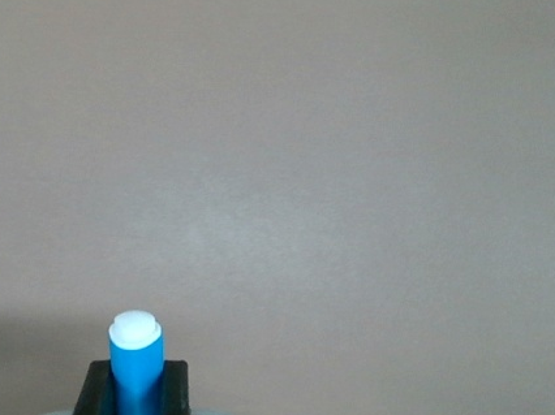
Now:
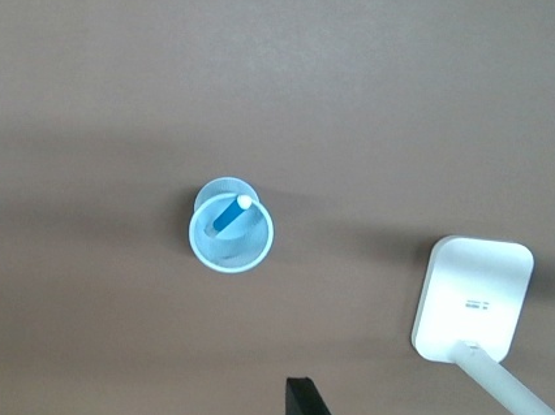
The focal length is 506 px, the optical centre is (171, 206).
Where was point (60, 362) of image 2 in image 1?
out of view
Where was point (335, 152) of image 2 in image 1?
[322, 374]
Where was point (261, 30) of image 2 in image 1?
[200, 187]
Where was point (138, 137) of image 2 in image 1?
[5, 346]
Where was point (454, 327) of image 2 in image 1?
out of view
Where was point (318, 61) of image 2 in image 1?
[286, 234]
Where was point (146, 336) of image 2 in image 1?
out of view
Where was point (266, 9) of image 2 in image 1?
[207, 159]
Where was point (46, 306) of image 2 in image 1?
out of view
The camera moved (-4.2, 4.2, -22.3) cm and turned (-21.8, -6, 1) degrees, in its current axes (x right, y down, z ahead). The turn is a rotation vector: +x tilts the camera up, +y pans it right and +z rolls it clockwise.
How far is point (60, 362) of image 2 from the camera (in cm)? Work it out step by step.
In image 1: out of view, so can't triangulate
Depth ~ 69.7 cm
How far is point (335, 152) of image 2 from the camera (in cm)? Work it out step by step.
In image 1: (322, 374)
Lens distortion: small
Without the rotation = (322, 374) rotated by (21.8, 6, -1) degrees = (374, 175)
Disparity in x = 374 - 335 = 39 px
Pixels from centre = 374 - 171 = 203 px
Depth = (focal length * move right - pixels from centre * move ahead) / disparity = (506 * (-4.2) - 203 * (-22.3)) / 39 = (-2125.2 - (-4526.9)) / 39 = 2401.7 / 39 = 61.6 cm
